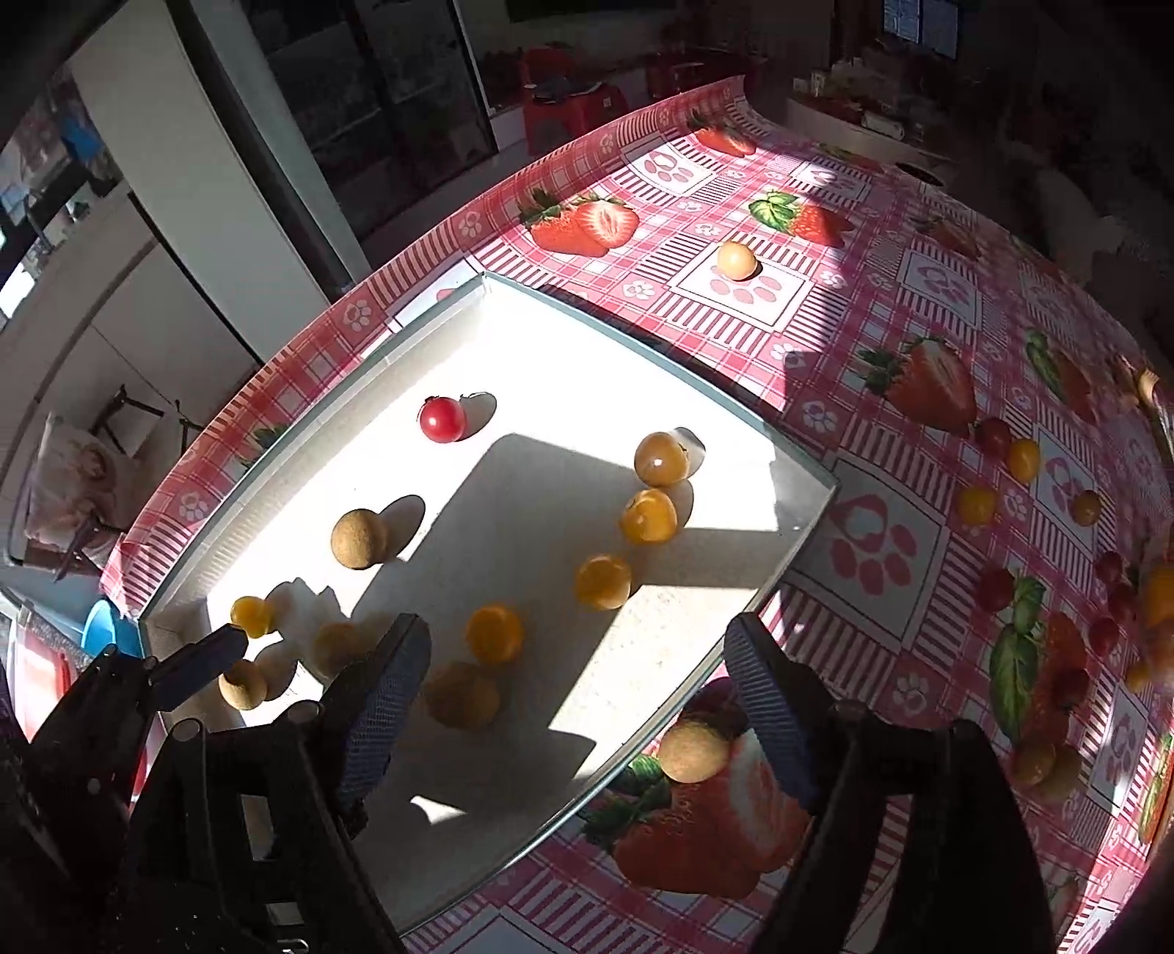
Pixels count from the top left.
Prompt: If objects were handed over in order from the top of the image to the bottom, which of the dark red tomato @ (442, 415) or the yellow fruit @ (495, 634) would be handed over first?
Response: The dark red tomato

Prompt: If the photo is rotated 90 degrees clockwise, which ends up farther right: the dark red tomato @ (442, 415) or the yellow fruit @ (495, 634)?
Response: The dark red tomato

